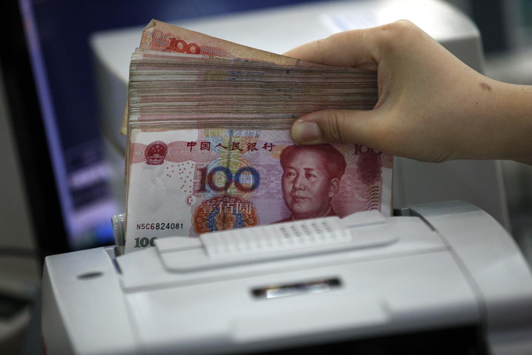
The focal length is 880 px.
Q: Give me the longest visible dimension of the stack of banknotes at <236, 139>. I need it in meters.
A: 0.159 m.
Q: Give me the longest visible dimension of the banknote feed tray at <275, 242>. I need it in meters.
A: 0.123 m.
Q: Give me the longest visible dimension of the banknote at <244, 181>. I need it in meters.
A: 0.155 m.
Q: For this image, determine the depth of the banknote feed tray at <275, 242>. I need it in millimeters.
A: 464 mm.
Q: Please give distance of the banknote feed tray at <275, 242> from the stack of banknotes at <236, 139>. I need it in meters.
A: 0.080 m.
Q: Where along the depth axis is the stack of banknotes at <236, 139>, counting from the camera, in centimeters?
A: 51.6 cm.
